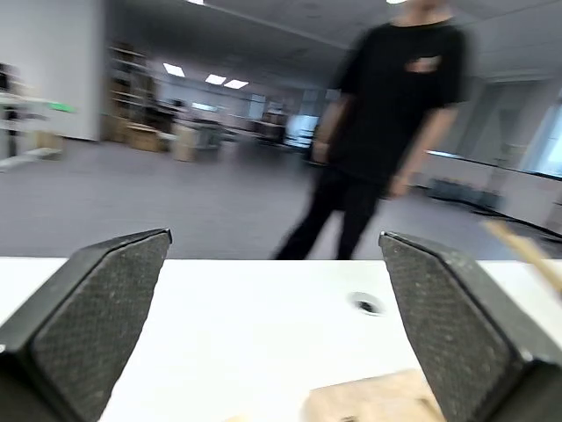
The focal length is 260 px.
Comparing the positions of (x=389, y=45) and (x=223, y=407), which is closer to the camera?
(x=223, y=407)

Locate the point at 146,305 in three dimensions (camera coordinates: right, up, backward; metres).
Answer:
(-0.041, -0.025, -0.082)

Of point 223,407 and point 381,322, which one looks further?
point 381,322

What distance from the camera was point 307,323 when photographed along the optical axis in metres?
0.368

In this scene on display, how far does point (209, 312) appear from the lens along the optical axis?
0.354 m

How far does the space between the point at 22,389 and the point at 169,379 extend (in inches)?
10.12

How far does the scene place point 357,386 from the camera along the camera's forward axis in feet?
0.851

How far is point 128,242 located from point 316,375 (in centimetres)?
28.3

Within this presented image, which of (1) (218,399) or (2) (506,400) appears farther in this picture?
(1) (218,399)

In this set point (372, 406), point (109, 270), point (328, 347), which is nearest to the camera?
point (109, 270)

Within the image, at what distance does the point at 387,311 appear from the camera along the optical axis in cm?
43.0

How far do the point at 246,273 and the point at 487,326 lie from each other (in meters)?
0.419

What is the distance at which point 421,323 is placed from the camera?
0.070m

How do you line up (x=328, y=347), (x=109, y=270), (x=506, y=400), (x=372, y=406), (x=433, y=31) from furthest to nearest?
(x=433, y=31) > (x=328, y=347) > (x=372, y=406) > (x=109, y=270) > (x=506, y=400)

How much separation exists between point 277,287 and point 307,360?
0.140 meters

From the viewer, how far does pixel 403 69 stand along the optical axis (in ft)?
3.145

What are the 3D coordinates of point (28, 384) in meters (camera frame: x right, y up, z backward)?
(-0.043, -0.027, -0.044)

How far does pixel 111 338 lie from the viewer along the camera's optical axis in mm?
65

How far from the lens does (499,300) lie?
0.175 ft

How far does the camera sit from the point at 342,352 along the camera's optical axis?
0.332m

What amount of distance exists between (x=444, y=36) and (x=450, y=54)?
0.215ft

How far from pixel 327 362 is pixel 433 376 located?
27.9 centimetres

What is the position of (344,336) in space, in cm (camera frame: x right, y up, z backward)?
(8.7, -15.0, -35.9)
